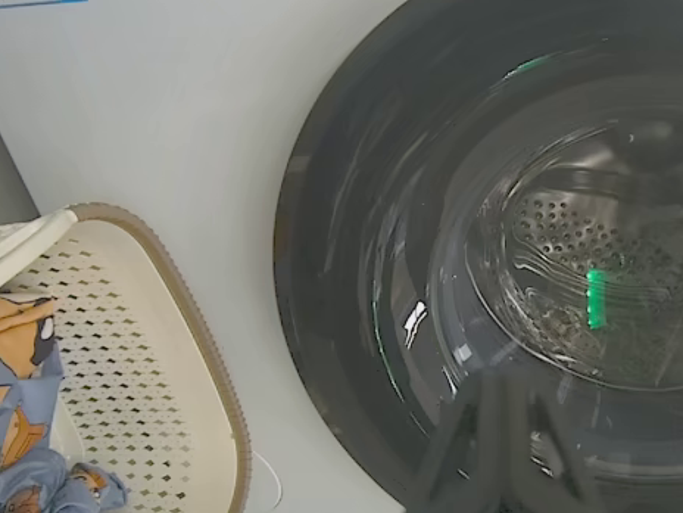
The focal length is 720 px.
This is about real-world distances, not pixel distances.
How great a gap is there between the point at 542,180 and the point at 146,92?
0.820 ft

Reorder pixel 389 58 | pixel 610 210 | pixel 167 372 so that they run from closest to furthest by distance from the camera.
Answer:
pixel 389 58 → pixel 610 210 → pixel 167 372

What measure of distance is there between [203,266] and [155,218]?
4.5 cm

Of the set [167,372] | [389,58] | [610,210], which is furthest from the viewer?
[167,372]

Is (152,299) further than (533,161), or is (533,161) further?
(152,299)

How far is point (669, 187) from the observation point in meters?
0.444

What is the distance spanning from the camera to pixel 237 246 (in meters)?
0.527

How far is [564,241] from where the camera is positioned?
0.495 metres

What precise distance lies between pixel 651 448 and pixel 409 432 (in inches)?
7.12

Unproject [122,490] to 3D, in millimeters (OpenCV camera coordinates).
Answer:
(-159, 176, 599)

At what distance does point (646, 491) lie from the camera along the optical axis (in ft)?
1.634

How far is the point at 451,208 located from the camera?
44.8 cm

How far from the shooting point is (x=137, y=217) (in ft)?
1.655

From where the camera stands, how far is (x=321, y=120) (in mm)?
415

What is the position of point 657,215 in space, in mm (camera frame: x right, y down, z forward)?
(209, -27, 460)

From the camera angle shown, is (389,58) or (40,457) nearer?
(389,58)

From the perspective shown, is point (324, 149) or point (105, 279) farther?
point (105, 279)

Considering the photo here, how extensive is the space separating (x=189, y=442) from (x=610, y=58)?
1.418ft

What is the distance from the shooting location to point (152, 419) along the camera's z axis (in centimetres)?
60.6

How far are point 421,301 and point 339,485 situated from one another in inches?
8.87

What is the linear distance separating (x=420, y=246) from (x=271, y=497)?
32.3cm

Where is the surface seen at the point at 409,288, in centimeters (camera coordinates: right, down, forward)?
(4.4, 2.1, 47.4)

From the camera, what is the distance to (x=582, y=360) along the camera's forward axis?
540mm
